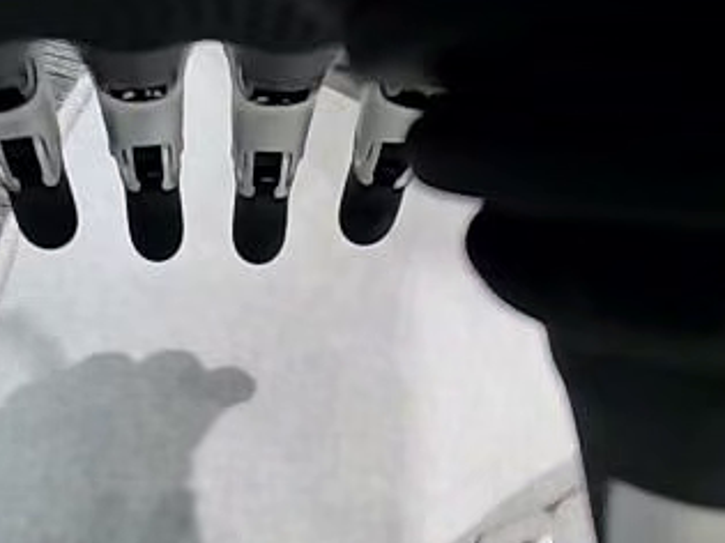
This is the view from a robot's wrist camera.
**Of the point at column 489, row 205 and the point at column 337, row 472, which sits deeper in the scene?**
The point at column 337, row 472, it's more distant.

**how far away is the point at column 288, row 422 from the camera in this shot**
Depth: 23.1 centimetres.

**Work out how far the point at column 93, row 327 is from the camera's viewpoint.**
Roughly 22.7 centimetres from the viewpoint.

